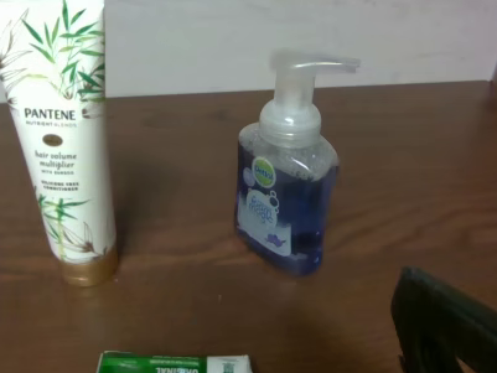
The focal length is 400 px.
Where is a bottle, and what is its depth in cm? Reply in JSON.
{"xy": [286, 155], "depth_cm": 27.6}
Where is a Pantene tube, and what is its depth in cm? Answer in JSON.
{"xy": [43, 25], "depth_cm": 22.5}
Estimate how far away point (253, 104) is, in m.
0.586
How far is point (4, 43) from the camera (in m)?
0.232
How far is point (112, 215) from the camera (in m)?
0.304
